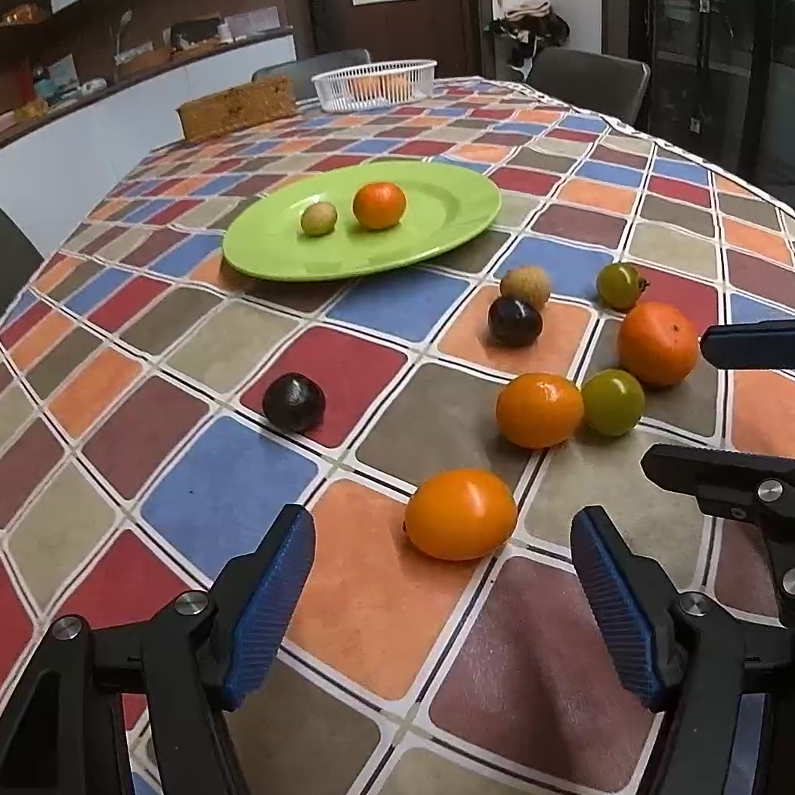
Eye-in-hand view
Question: With a dark bar growing down from the image's top, would the orange fruit @ (462, 511) stay uncovered longer than the big orange @ (659, 341)? Format: JSON
Answer: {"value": "yes"}

Question: Starting from the centre of the picture, which direction leads away from the wicker box @ (243, 106), right or left? Format: JSON
Answer: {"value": "right"}

Question: Split the photo with one vertical cut so the orange fruit @ (462, 511) and the big orange @ (659, 341) land in different parts: is the big orange @ (659, 341) in the right or left part? Format: JSON
Answer: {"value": "right"}

Question: Tap the big orange @ (659, 341) on its side nearest the orange fruit @ (462, 511). Does it scoot right or left as the camera sees it? Format: JSON
Answer: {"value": "right"}

